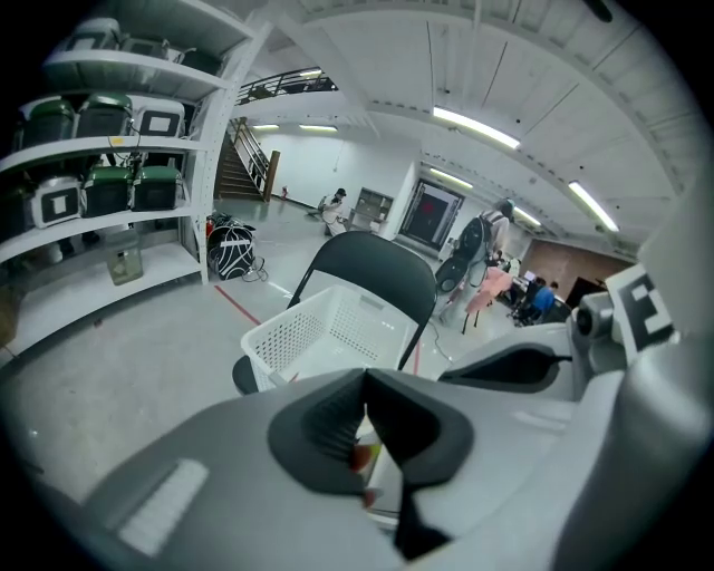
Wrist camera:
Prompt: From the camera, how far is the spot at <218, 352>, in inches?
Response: 28.2 in, roughly.

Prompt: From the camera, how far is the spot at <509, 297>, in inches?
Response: 162.8 in, roughly.

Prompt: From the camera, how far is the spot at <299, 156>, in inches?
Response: 161.5 in, roughly.

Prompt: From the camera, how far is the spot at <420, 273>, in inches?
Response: 20.3 in, roughly.

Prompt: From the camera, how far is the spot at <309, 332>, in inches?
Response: 18.7 in, roughly.

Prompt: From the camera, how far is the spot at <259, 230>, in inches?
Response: 87.0 in, roughly.

